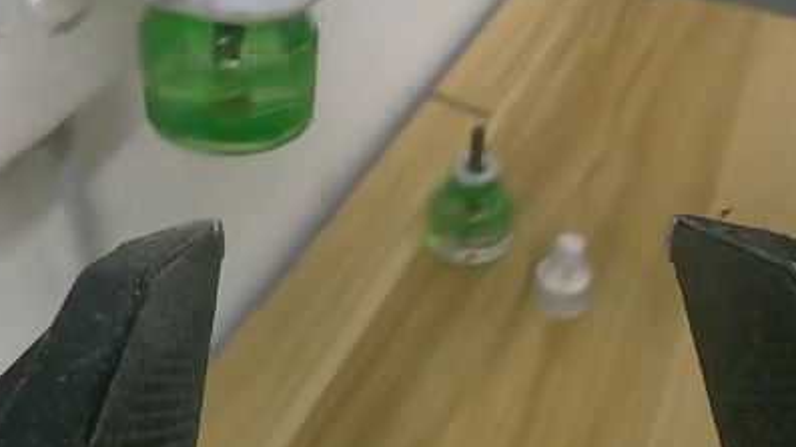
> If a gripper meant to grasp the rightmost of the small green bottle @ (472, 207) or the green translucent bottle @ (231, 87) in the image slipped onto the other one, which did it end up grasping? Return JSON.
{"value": "the green translucent bottle"}
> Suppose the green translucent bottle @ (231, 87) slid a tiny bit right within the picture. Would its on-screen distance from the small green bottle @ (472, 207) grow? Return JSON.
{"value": "no"}
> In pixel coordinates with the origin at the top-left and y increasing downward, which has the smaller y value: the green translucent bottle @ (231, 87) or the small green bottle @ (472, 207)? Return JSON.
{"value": "the green translucent bottle"}
